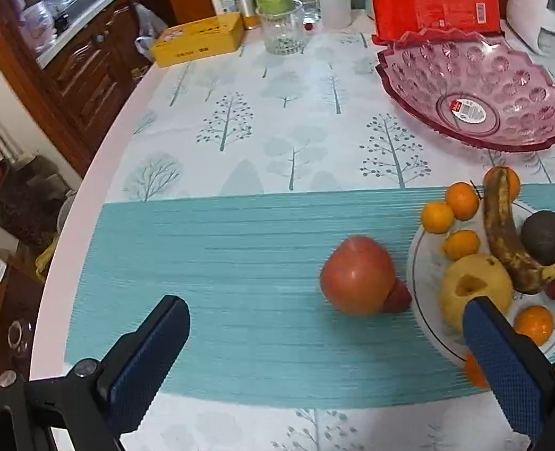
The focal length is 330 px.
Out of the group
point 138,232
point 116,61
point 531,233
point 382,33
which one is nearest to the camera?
point 531,233

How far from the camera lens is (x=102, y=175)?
1.525 feet

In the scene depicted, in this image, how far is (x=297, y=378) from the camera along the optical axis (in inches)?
10.72

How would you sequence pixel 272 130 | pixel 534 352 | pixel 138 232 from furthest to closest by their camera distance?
pixel 272 130, pixel 138 232, pixel 534 352

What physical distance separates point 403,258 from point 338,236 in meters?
0.071

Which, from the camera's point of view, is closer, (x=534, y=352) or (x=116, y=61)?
(x=534, y=352)

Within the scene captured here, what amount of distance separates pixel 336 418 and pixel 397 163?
0.289 meters

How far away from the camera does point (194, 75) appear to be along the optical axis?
1.825 ft

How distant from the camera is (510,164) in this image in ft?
1.091

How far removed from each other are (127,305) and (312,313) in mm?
212

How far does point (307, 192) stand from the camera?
14.59 inches

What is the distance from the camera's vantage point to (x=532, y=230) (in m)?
0.246

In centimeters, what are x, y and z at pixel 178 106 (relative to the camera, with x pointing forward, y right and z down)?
(51.1, -17.2, -19.7)

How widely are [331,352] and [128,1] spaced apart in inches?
77.13

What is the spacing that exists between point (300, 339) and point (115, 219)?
294 millimetres

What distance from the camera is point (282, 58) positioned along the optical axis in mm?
529

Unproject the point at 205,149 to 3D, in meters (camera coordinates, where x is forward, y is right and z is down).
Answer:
(0.441, -0.102, -0.105)

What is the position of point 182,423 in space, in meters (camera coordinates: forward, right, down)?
(0.267, -0.098, 0.192)

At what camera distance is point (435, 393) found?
9.31 inches

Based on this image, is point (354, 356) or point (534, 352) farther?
point (354, 356)

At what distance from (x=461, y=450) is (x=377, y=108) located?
1.400 ft

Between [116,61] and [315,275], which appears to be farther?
[116,61]

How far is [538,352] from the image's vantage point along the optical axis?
0.063m
